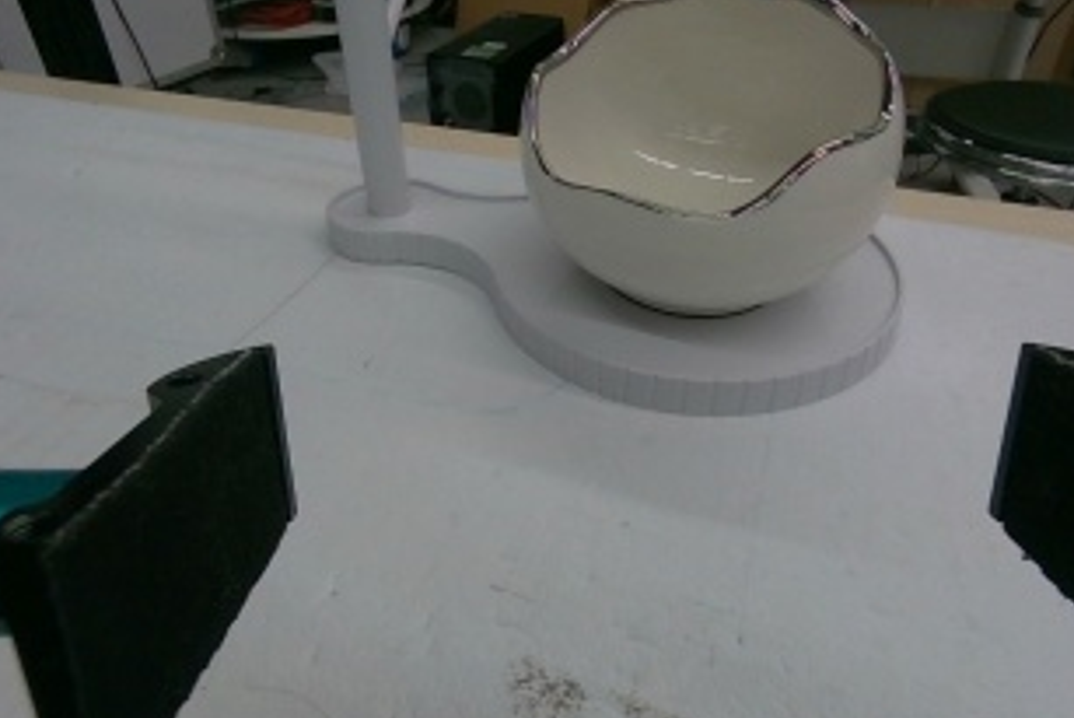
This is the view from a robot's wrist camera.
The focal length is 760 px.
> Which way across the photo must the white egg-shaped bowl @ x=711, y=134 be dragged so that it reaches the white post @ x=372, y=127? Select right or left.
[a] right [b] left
b
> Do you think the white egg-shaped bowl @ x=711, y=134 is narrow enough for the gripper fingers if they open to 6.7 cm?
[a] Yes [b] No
b
